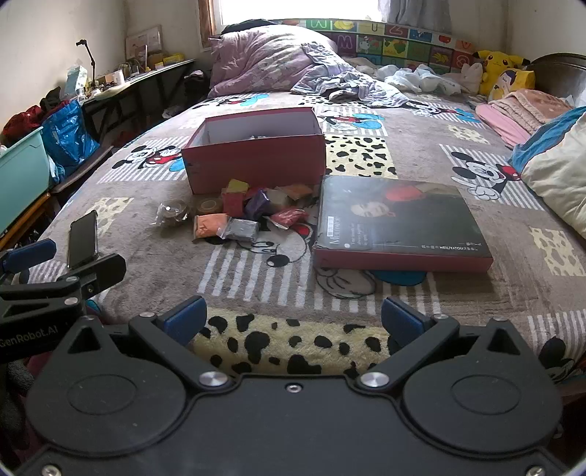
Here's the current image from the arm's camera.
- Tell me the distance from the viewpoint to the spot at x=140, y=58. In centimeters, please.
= 153.4
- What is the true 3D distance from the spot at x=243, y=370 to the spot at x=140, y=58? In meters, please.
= 2.290
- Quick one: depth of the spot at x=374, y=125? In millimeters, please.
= 790
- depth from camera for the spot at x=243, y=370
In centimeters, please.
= 28.6
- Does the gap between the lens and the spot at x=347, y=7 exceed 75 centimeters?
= yes
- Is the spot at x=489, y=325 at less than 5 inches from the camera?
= yes
